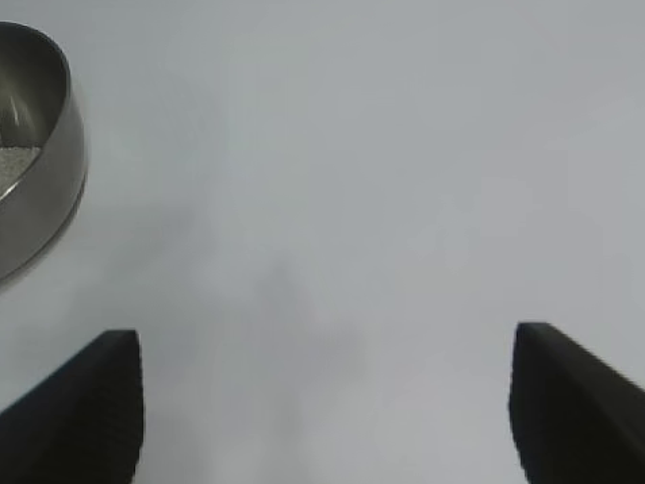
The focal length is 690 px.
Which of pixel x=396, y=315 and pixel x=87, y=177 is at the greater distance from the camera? Pixel x=87, y=177
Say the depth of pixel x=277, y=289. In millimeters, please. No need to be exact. 385 millimetres
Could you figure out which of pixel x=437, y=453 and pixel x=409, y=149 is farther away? Pixel x=409, y=149
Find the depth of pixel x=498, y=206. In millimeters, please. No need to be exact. 398 millimetres
